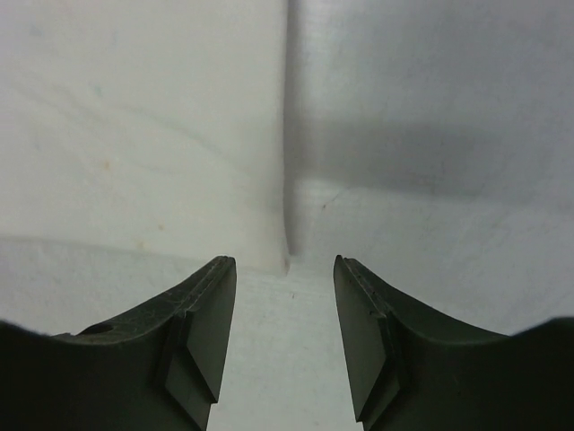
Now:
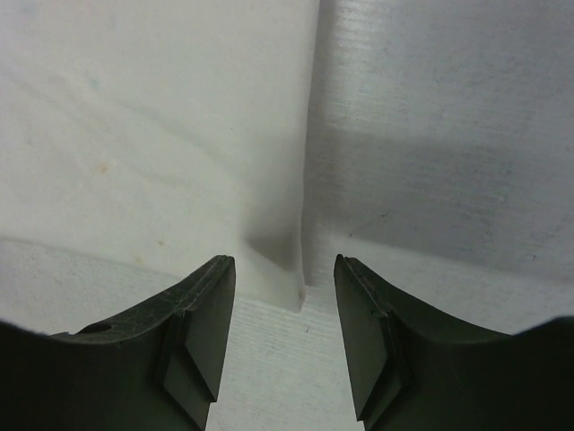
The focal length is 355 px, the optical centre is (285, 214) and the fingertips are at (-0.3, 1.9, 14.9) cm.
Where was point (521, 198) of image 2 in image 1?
[454, 164]
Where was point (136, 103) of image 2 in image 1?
[136, 105]
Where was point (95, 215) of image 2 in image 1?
[99, 209]
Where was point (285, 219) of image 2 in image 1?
[270, 197]
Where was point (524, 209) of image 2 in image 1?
[457, 172]
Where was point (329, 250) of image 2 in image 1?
[307, 220]
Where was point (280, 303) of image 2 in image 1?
[268, 274]
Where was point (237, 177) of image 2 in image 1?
[227, 163]
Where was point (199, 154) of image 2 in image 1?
[193, 146]
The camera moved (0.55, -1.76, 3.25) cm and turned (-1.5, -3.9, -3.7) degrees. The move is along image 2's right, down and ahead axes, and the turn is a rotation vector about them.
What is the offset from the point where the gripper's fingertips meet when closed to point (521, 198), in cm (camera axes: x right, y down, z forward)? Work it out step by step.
In image 1: (454, 164)
Lens distortion: small
Corrected for the turn = (454, 164) rotated by (1.5, 3.9, 3.7) degrees = (489, 165)
Parallax in y = 165 - 198 = -33 px
Pixels from centre = 165 - 214 = -49 px
Depth = (focal length * move down - pixels from centre * move ahead) / parallax = (355 * (-1.76) - (-49) * 3.25) / (-33) = (-624.8 - (-159.25)) / (-33) = -465.55 / (-33) = 14.1 cm
Right of the camera = (x - centre x) * depth / focal length = (521 - 285) * 14.1 / 355 = 9.4 cm
Down from the camera = (y - centre y) * depth / focal length = (198 - 214) * 14.1 / 355 = -0.6 cm
Offset = (right, down, depth) - fingertips = (9.4, -0.6, 14.1) - (-0.3, 1.9, 14.9) = (9.7, -2.5, -0.8) cm
Would the fingertips close on that exact spot? no
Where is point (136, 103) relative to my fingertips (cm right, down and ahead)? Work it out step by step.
In image 1: (136, 105)
Lens distortion: small
Corrected for the turn = (136, 105) rotated by (1.5, 3.9, 3.7) degrees = (170, 89)
Parallax in x = 170 - 136 = 34 px
Pixels from centre = 170 - 285 = -115 px
Depth = (focal length * move right - pixels from centre * move ahead) / parallax = (355 * 0.55 - (-115) * 3.25) / 34 = (195.25 - (-373.75)) / 34 = 569 / 34 = 16.7 cm
Right of the camera = (x - centre x) * depth / focal length = (136 - 285) * 16.7 / 355 = -7.0 cm
Down from the camera = (y - centre y) * depth / focal length = (103 - 214) * 16.7 / 355 = -5.2 cm
Offset = (right, down, depth) - fingertips = (-7.0, -5.2, 16.7) - (-0.3, 1.9, 14.9) = (-6.7, -7.1, 1.8) cm
Would the fingertips close on that exact spot? no
